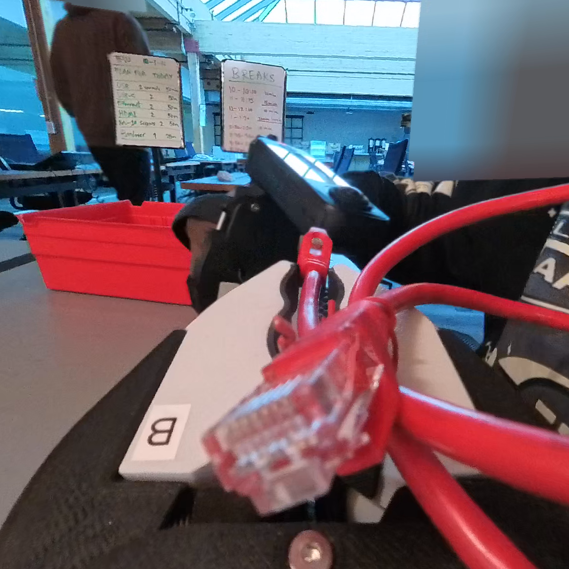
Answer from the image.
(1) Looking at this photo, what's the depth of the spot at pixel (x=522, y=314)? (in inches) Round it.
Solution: roughly 5in
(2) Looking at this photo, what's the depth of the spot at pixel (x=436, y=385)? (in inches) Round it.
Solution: roughly 3in
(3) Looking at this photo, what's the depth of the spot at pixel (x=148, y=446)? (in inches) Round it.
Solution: roughly 3in
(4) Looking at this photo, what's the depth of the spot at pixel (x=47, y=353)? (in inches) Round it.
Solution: roughly 15in
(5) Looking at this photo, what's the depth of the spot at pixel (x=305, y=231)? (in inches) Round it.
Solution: roughly 7in
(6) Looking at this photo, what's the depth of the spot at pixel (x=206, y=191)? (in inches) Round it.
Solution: roughly 82in
